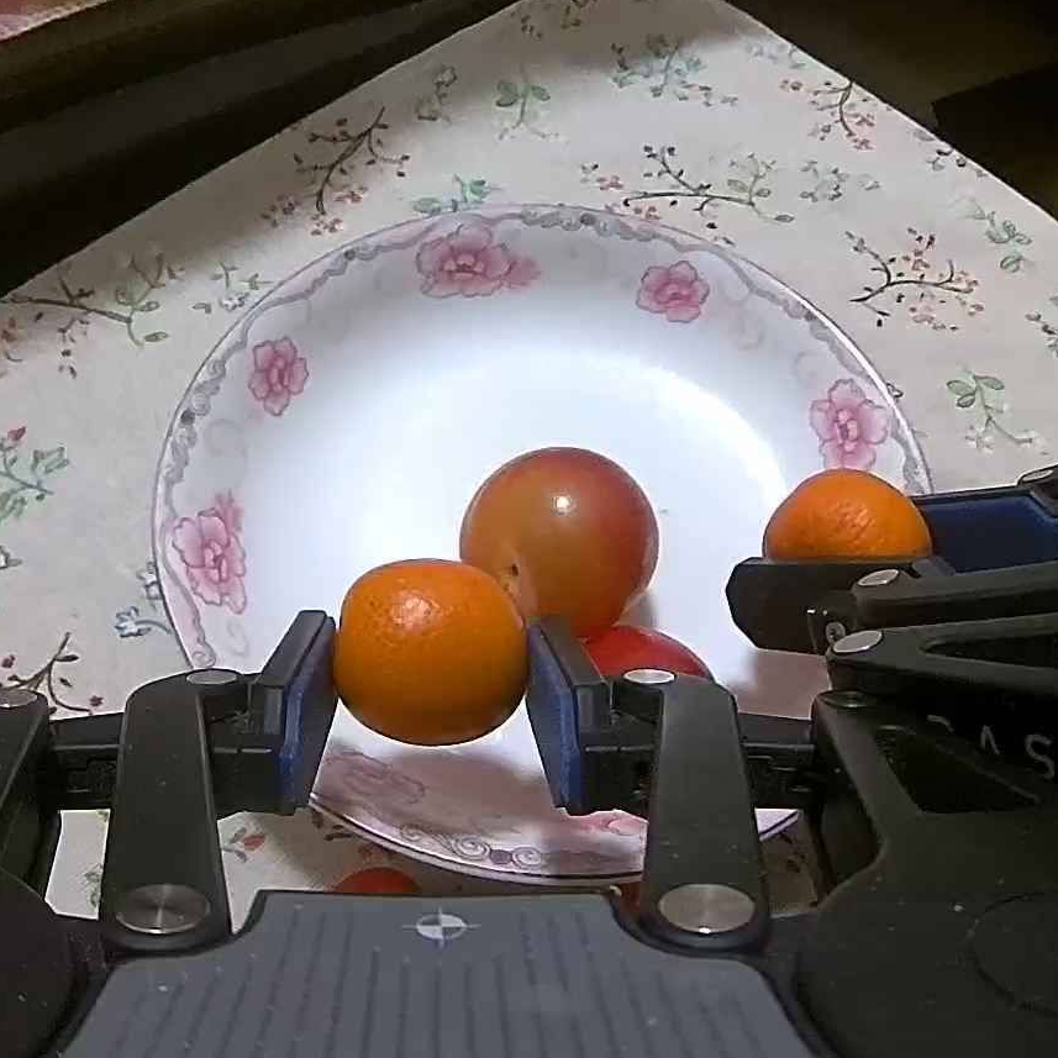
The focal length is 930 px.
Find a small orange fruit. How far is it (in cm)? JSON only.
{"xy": [431, 638], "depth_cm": 13.6}
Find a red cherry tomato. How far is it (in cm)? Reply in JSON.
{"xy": [630, 645], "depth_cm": 18.1}
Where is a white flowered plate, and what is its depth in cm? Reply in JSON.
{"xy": [335, 438], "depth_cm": 24.2}
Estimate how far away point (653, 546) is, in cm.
19.7
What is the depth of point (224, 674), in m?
0.118
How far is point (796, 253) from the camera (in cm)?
30.3
